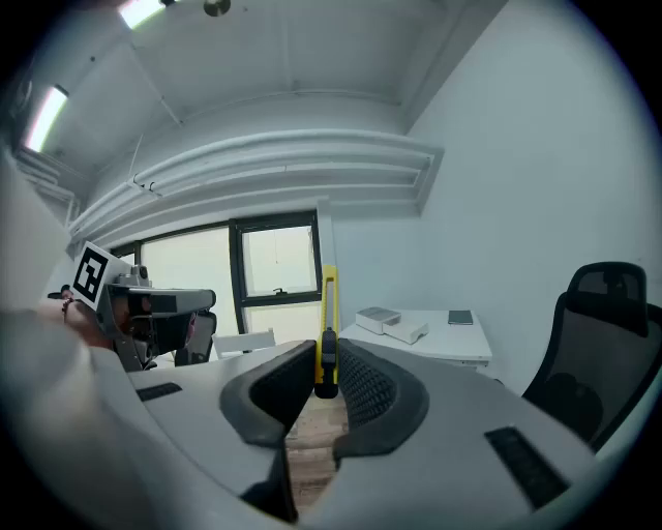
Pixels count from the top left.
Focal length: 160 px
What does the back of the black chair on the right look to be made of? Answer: Mesh fabric, with a dark frame
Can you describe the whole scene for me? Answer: A wide fisheye view shows a white-walled office with pipes running along the upper wall and dark-framed windows at the back. In the foreground, two dark gripper fingers hold a slim yellow and black tool upright. A white table with a few items on it and a black office chair are on the right, and on the left there is a device bearing a square black-and-white marker.
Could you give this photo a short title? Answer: Gripper holding a yellow tool in an office
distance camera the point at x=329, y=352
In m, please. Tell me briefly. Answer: Roughly 0.10 m.
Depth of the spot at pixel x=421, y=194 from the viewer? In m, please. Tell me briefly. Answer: It's roughly 1.37 m from the lens.
